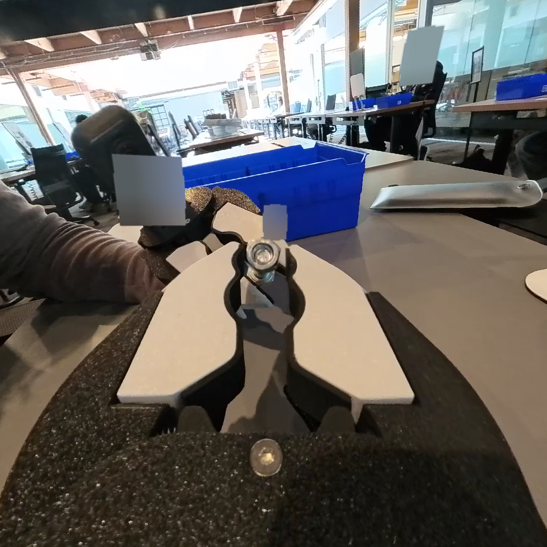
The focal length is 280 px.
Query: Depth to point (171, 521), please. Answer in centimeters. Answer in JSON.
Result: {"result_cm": 4.2}
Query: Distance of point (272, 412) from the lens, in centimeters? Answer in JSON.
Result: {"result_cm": 18.1}
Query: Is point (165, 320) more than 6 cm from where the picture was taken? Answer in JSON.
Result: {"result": true}
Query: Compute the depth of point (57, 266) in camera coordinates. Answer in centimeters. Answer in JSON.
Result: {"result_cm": 31.8}
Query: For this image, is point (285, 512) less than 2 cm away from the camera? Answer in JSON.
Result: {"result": false}
